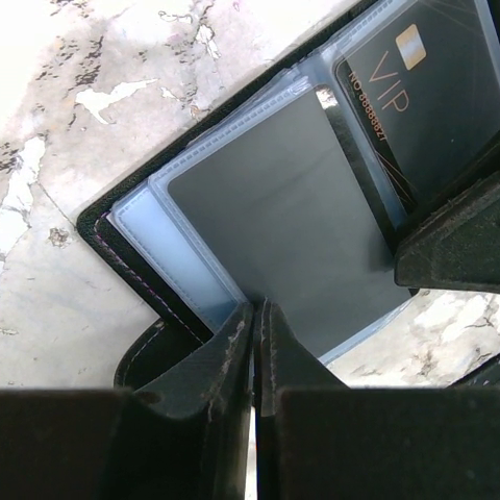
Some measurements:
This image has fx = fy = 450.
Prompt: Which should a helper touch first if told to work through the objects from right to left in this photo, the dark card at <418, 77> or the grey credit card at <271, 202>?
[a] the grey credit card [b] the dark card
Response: [b] the dark card

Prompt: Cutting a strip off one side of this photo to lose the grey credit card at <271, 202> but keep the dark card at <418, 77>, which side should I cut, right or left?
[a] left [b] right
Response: [a] left

